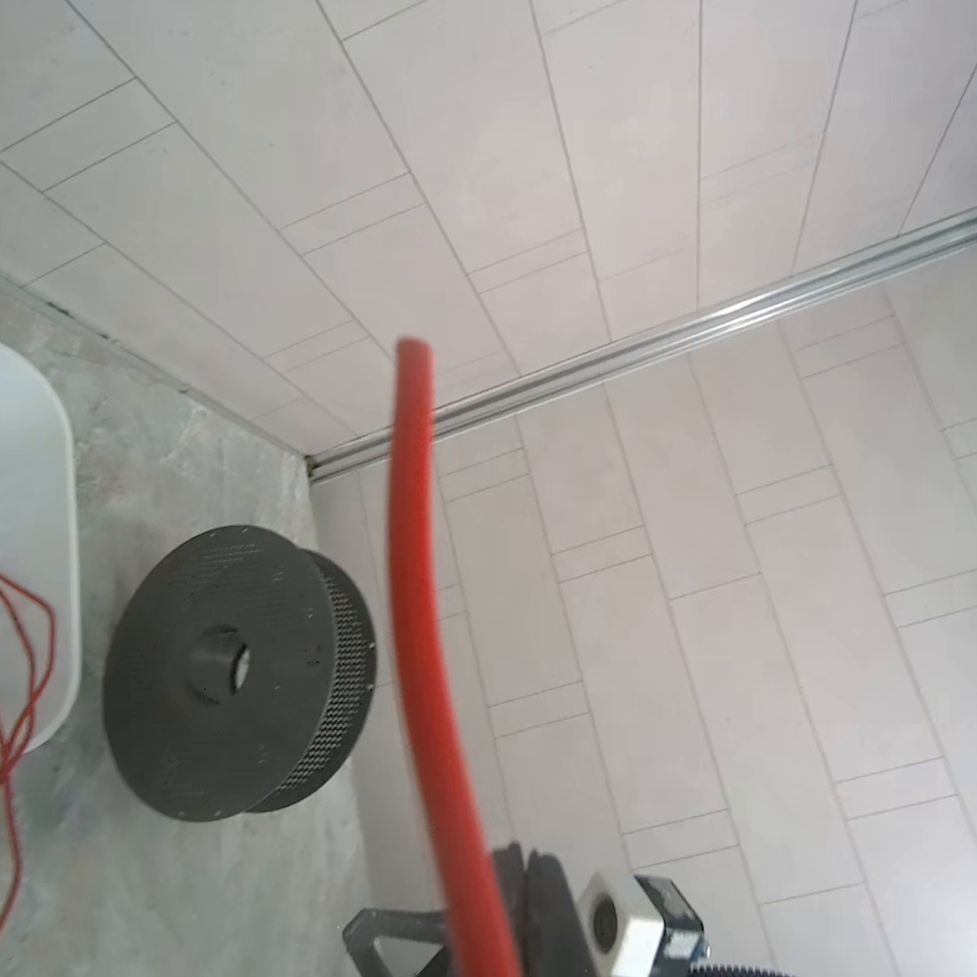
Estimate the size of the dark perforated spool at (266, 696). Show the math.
Physical size ≈ 20.4 cm
Edges: (119, 623), (353, 740)
Size in the image = √((353 − 119)² + (740 − 623)²) = 262 px
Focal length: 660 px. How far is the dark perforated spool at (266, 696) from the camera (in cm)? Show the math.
Depth = focal length × physical size / size in the image = 660 × 20.4 / 262 = 51.4 cm
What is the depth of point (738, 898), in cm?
76.9
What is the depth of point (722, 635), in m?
0.83
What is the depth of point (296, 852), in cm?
67.7
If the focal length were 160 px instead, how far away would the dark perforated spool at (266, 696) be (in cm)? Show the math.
Depth = focal length × physical size / size in the image = 160 × 20.4 / 262 = 12.5 cm
